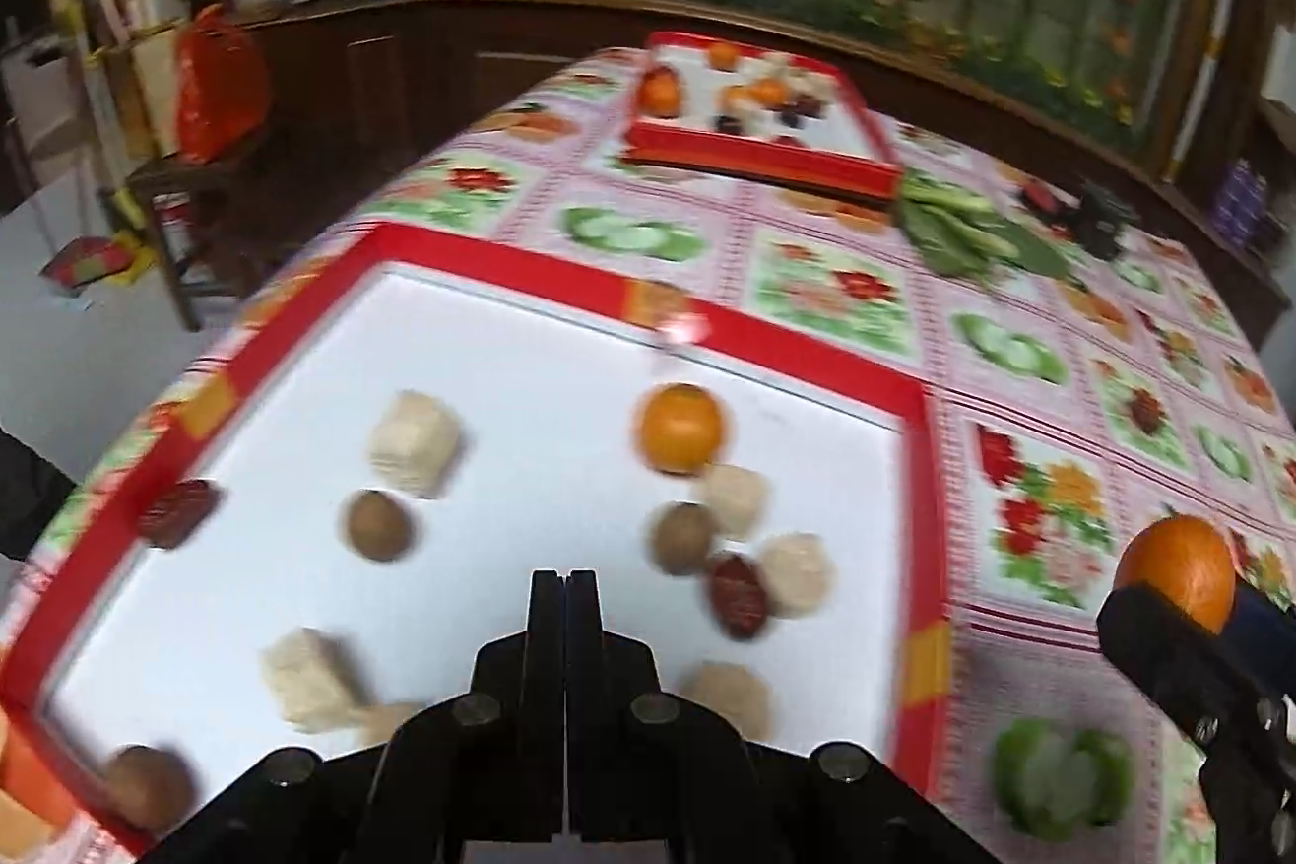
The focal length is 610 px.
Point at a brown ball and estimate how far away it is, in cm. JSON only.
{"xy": [379, 526], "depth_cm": 17.3}
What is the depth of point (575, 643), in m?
0.099
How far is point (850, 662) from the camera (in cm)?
17.1
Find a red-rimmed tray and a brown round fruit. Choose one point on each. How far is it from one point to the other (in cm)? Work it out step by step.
Red-rimmed tray: at (850, 166), depth ≈ 36.0 cm
Brown round fruit: at (685, 530), depth ≈ 17.8 cm
Difference across the image ≈ 26.9 cm
Depth difference = 36.0 − 17.8 = 18.2 cm
Total distance = √(difference across the image² + depth difference²) = √(26.9² + 18.2²) = 32.5 cm
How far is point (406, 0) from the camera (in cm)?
107.0
